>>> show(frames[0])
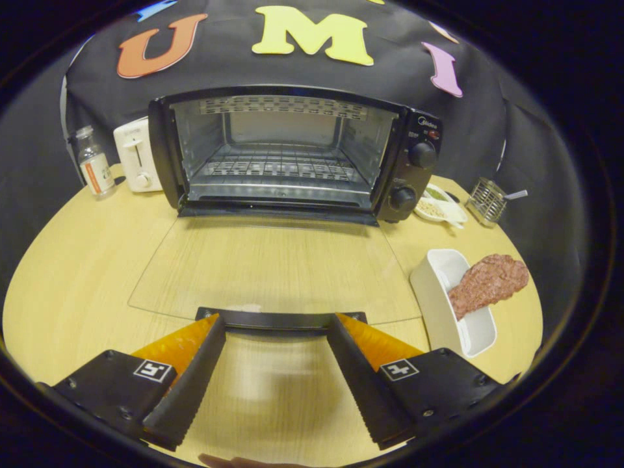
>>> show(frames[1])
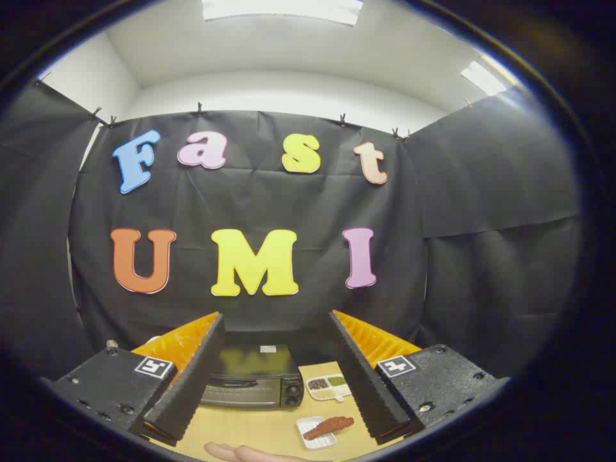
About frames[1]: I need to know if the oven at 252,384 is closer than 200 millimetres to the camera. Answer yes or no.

No

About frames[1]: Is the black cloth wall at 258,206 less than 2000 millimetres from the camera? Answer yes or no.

Yes

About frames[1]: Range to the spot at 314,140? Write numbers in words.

Nine hundred ninety-five millimetres

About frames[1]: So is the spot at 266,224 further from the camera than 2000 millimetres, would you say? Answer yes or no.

No

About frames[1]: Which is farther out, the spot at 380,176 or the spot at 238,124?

The spot at 380,176

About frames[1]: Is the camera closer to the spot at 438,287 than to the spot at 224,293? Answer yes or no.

No

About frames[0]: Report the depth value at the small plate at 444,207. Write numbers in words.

Three hundred eighty-six millimetres

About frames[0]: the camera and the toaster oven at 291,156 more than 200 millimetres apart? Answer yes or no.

Yes

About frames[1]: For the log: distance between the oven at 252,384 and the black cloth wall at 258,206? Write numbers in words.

Seven hundred forty-two millimetres

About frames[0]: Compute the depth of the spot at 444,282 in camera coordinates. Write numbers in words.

Two hundred thirty-four millimetres

